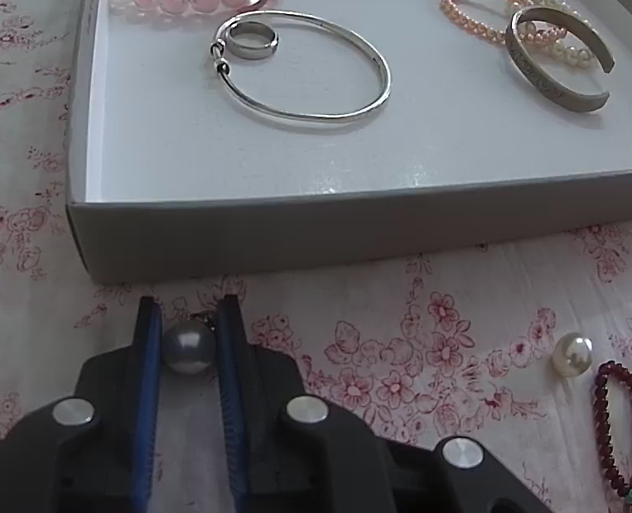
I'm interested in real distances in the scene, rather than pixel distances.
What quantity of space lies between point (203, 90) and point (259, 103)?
21 millimetres

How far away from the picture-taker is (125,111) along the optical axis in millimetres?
162

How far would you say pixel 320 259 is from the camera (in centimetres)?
13.8

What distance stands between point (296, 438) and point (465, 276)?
3.69 inches

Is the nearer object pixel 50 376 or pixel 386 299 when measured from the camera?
pixel 50 376

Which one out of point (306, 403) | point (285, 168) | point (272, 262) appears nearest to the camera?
point (306, 403)

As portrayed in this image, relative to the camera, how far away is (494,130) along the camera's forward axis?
19.3cm

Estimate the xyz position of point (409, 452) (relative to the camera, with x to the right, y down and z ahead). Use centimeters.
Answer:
(1.7, 3.2, 7.9)

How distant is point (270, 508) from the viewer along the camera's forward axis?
0.070m

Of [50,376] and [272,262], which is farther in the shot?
[272,262]

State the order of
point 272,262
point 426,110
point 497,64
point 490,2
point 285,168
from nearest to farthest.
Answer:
point 272,262 → point 285,168 → point 426,110 → point 497,64 → point 490,2

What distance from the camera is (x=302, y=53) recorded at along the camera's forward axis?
19.7cm

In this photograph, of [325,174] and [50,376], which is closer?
[50,376]

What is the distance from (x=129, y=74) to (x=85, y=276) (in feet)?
0.283

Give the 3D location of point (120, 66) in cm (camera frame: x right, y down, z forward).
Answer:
(-7.3, -7.2, 17.3)

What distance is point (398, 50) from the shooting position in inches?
8.26

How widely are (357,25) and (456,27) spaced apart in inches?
2.23

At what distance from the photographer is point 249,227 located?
11.7 centimetres

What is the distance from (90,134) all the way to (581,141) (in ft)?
0.655

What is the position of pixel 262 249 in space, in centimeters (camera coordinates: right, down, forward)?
(-1.3, -0.2, 12.7)

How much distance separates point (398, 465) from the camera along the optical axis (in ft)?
0.254

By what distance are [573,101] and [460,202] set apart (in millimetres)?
129

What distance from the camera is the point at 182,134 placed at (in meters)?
0.161
